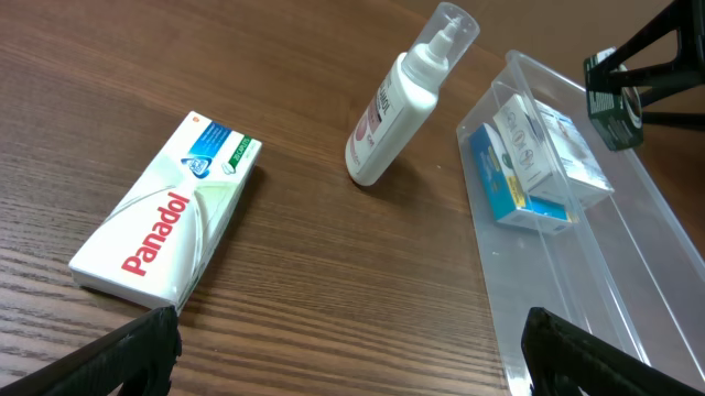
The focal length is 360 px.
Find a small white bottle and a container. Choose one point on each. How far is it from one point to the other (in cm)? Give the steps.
Small white bottle: pixel (402, 105), depth ~ 23.3 cm
Container: pixel (586, 271), depth ~ 21.4 cm
Offset in the image plane ~ 15.1 cm
Depth offset = 23.3 - 21.4 = 1.9 cm
Straight-line distance = sqrt(offset in the image plane**2 + depth offset**2) = sqrt(15.1**2 + 1.9**2) = 15.2 cm
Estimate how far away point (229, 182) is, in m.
0.217
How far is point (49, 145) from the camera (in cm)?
20.9
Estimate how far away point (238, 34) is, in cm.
34.4
